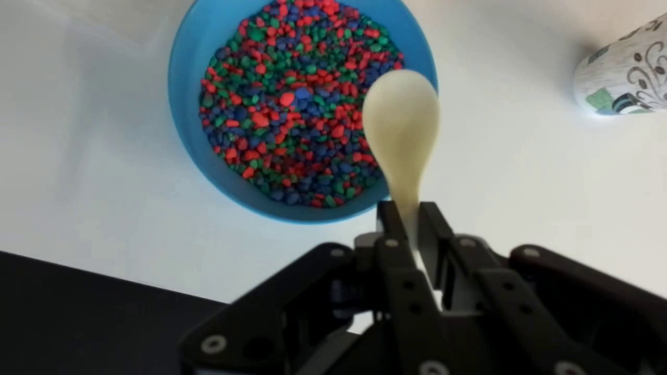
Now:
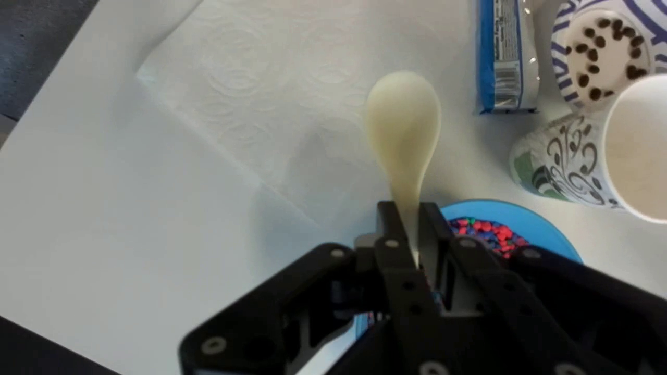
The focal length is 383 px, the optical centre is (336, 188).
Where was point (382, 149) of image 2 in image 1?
moved
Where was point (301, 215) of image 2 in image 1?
[127, 44]
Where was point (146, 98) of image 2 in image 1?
out of view
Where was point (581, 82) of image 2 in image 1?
out of view
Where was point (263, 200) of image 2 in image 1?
[79, 35]
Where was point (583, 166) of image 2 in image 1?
out of view
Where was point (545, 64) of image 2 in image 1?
out of view
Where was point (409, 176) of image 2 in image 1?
moved
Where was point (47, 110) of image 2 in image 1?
out of view
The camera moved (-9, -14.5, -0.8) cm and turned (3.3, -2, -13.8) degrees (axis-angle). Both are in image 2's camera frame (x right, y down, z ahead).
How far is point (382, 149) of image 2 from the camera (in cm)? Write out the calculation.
Match in image 1: it moved, so can't triangulate
Estimated depth ≈ 18.3 cm
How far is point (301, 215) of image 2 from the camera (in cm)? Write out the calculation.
Match in image 1: (127, 44)
Lens distortion: small
With the camera's turn undone = (127, 44) rotated by (-3.3, 2, 13.8) degrees = (184, 29)
Disparity in y = 29 − 215 = -186 px
Pixels from centre = 29 − 188 = -159 px
Depth = (focal length × move down − pixels from centre × move ahead) / disparity = (383 × (-14.5) − (-159) × (-0.8)) / (-186) = (-5553.5 − 127.2) / (-186) = -5680.7 / (-186) = 30.5 cm
